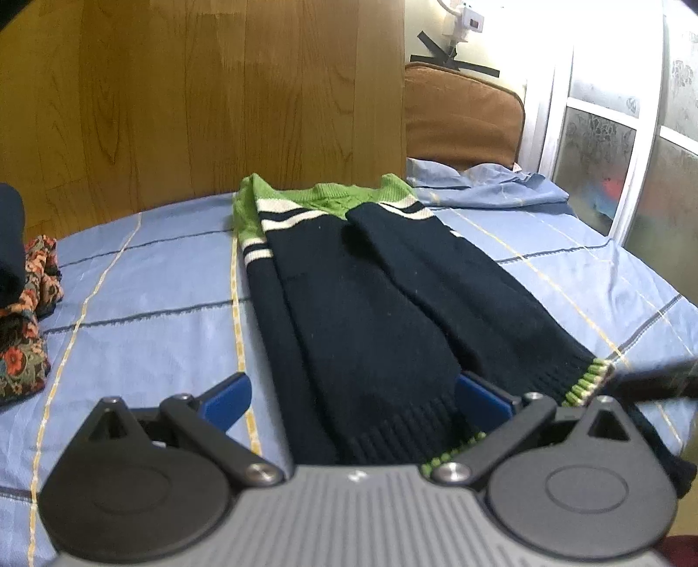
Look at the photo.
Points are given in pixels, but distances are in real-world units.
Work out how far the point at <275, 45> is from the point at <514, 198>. Measured in 3D, the distance from the point at <275, 45> to the point at <514, 198> is 46.9 centimetres.
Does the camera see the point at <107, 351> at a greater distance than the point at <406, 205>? no
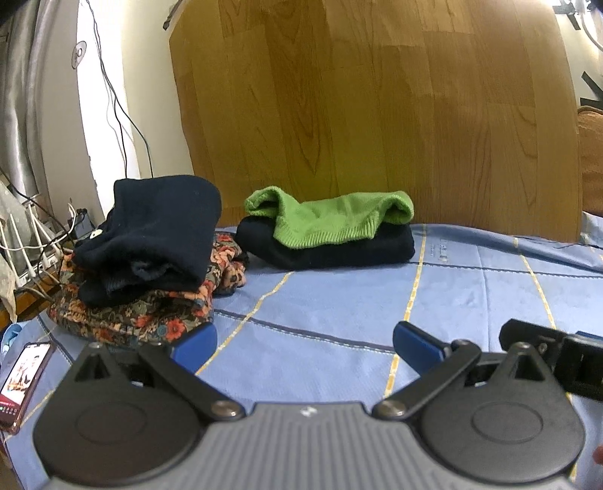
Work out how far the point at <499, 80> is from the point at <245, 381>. Measured in 3D, the distance from the point at <499, 80> to the point at <245, 381> is 51.6 centimetres.
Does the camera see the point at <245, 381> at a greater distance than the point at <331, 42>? no
